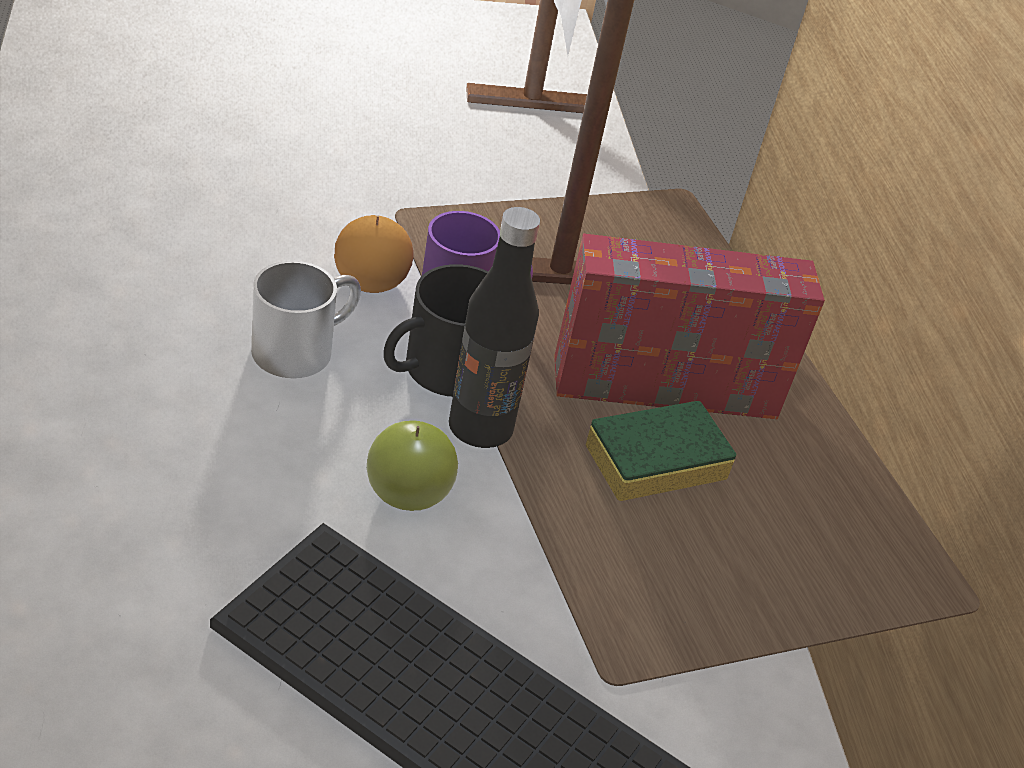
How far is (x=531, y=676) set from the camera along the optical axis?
1021 mm

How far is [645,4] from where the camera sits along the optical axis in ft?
11.342

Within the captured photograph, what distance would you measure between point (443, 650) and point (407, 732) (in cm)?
7.7

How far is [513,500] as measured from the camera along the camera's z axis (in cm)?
117.0

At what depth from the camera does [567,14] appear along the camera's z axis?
135.4 cm

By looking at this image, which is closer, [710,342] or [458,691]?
[458,691]

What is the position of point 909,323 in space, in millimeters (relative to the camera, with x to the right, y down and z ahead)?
(474, -72, 1615)

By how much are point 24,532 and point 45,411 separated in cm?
13.6

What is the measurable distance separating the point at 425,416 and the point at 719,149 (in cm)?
192.0

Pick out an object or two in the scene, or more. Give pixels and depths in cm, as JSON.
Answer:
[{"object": "bottle", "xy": [498, 338], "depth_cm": 112.2}, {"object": "sponge", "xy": [659, 450], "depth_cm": 119.3}]

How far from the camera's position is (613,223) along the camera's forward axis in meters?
1.497

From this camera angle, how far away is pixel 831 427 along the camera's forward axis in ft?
4.269

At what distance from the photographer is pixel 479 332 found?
3.693 feet

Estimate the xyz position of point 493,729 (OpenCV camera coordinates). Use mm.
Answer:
(-13, 250, 978)

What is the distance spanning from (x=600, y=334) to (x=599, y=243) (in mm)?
82

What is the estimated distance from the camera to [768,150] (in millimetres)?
2061

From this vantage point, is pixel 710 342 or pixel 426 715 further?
pixel 710 342

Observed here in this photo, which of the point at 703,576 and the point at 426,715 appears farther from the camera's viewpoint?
the point at 703,576
